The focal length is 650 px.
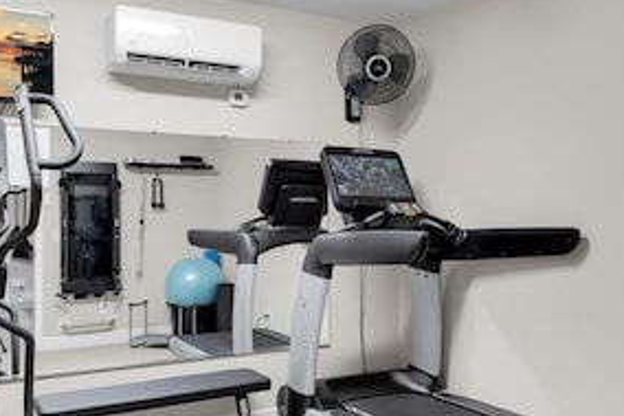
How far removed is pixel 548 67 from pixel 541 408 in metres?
1.66

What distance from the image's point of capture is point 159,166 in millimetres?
3474

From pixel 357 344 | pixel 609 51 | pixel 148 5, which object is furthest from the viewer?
pixel 357 344

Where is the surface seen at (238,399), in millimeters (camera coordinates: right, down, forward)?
(-379, 978, 3348)

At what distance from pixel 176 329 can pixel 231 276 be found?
1.33 ft

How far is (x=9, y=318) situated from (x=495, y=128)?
2.53 meters

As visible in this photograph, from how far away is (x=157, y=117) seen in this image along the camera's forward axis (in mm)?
3494

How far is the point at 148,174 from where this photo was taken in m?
3.44

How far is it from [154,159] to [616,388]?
2.46 meters

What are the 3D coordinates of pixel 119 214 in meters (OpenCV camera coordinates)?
(-1.00, 0.03, 3.37)

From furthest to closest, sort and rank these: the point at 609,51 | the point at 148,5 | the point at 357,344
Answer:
1. the point at 357,344
2. the point at 148,5
3. the point at 609,51

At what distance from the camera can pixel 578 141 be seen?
3033 mm

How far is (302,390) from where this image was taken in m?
3.31

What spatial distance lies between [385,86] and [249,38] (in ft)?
2.80

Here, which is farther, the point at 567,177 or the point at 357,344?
the point at 357,344

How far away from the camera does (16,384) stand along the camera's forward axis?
3.11 meters

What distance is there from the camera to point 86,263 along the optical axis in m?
3.29

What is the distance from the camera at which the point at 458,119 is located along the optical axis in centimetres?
376

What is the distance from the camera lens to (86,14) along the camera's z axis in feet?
10.9

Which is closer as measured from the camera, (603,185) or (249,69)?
(603,185)

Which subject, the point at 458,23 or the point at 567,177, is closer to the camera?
the point at 567,177

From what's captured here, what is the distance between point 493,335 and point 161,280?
178 centimetres

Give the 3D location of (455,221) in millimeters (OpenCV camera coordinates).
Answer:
(833, 75, 3789)
